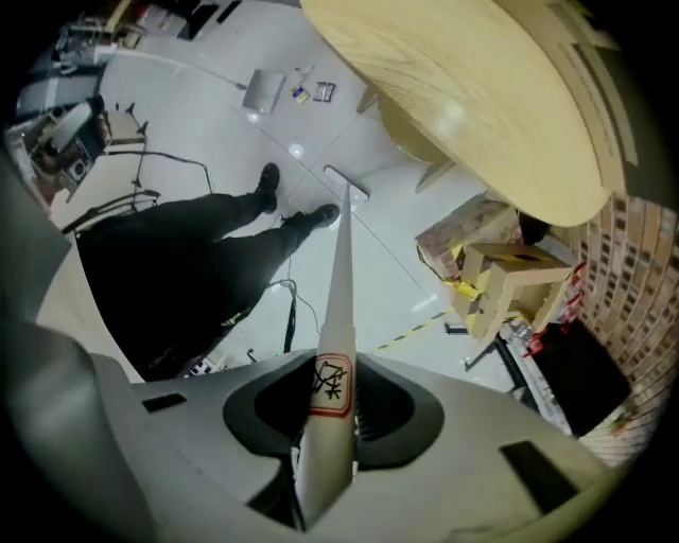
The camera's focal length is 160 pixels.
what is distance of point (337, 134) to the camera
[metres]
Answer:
0.642 meters
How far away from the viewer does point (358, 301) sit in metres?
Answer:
1.072 meters
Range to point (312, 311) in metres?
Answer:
1.195 meters
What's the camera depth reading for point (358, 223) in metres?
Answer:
0.837 meters
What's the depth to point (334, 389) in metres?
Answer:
0.082 meters
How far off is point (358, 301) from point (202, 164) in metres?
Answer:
1.466 meters
